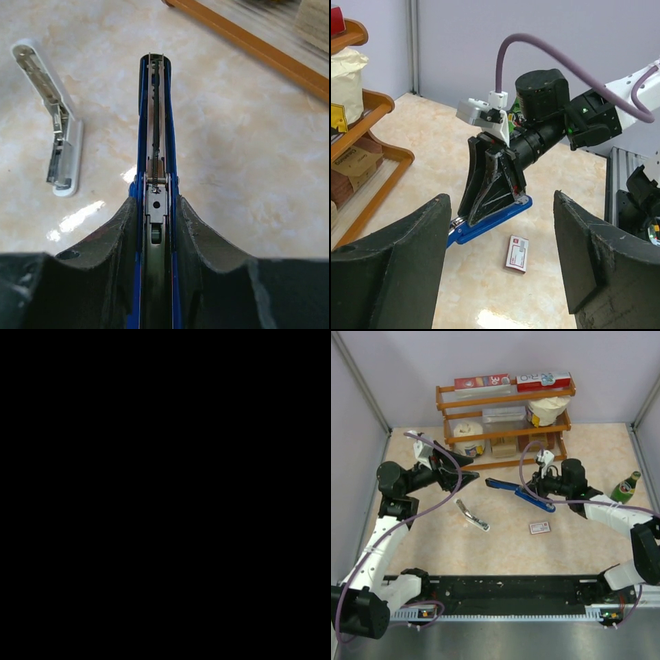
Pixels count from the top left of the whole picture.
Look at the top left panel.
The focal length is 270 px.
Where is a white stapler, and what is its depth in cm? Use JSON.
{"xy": [55, 126], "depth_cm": 32.0}
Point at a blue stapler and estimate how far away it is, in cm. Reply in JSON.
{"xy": [157, 116], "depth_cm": 17.5}
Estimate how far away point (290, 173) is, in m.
0.273
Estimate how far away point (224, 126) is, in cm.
30.8
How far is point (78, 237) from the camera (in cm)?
30.3
